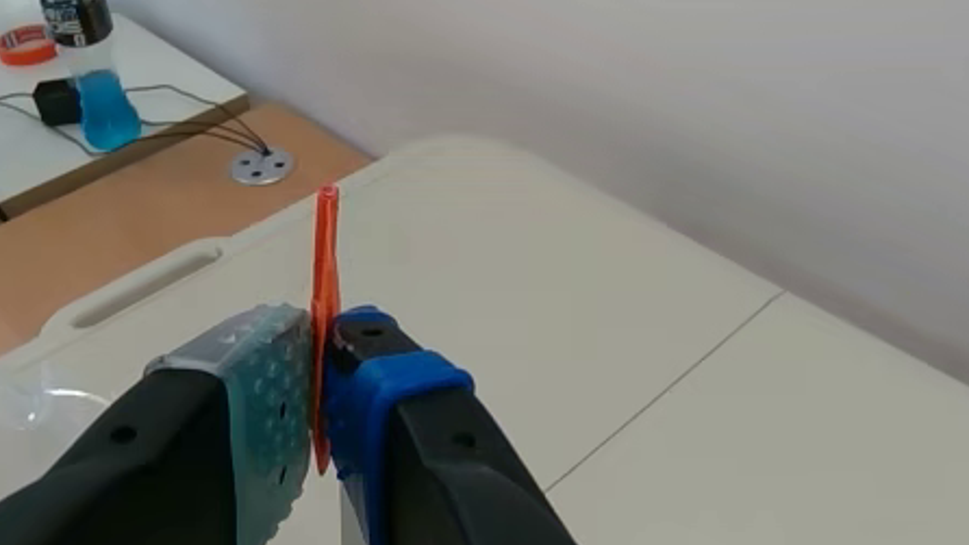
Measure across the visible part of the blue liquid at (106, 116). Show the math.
Physical span ≈ 8.9 cm
Opposite edges: (85, 74), (120, 144)
Span in the image = √((120 − 85)² + (144 − 74)²) = 78 px
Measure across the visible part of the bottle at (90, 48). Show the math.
Physical span ≈ 5.8 cm
Opposite edges: (63, 58), (112, 41)
Span in the image = √((112 − 63)² + (58 − 41)²) = 52 px
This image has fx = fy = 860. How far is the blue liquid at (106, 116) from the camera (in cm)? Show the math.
Depth = focal length × physical span / span in the image = 860 × 8.9 / 78 = 98.1 cm
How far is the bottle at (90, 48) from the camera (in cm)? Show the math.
Depth = focal length × physical span / span in the image = 860 × 5.8 / 52 = 95.9 cm
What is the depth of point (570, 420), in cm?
43.0
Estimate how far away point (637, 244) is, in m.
0.53
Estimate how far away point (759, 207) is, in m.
0.63
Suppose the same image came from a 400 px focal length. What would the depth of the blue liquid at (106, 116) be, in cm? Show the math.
Depth = focal length × physical span / span in the image = 400 × 8.9 / 78 = 45.6 cm
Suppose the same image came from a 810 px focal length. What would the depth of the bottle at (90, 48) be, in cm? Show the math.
Depth = focal length × physical span / span in the image = 810 × 5.8 / 52 = 90.3 cm
